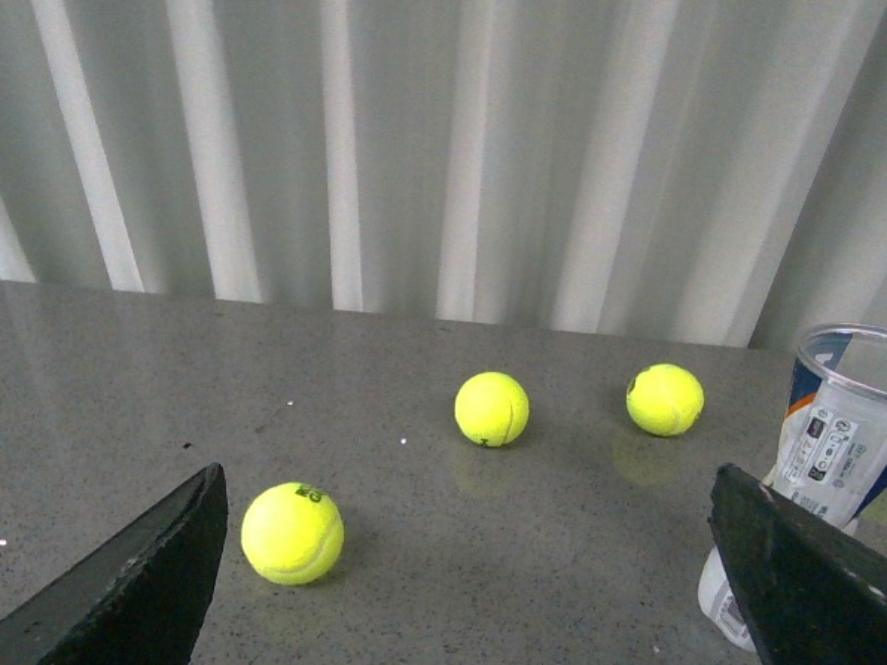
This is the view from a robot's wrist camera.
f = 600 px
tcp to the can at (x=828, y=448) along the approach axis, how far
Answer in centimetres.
Roughly 15.5 centimetres.
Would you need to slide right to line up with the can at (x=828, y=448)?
Yes.
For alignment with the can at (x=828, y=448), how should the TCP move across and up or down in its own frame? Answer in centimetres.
Right by 19.9 centimetres / down by 11.2 centimetres.
